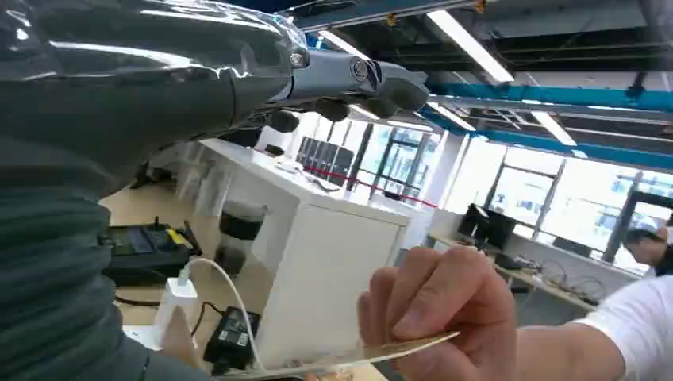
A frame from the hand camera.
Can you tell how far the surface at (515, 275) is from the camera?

1854mm

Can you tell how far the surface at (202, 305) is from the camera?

504mm

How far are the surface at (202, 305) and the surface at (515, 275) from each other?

1801mm

